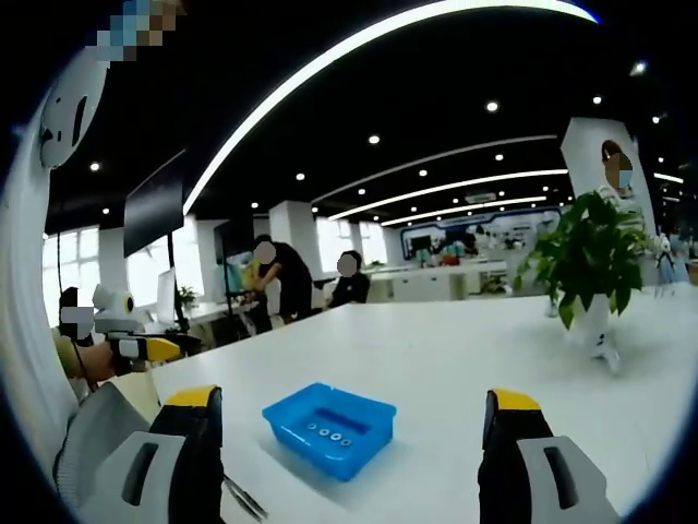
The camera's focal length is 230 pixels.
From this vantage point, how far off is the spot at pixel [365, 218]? 5658 mm.
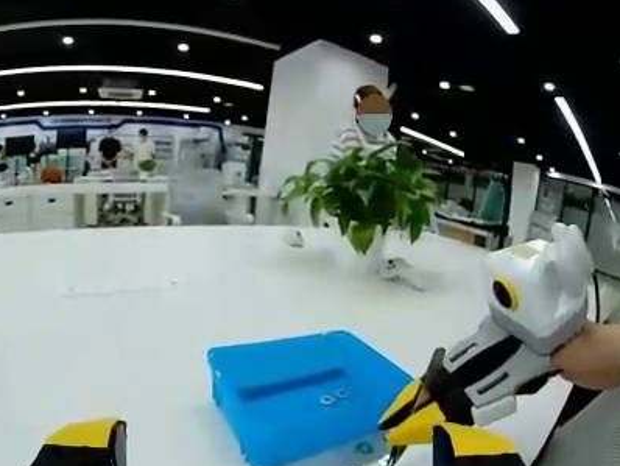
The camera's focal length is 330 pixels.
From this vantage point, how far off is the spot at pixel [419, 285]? 740 mm.
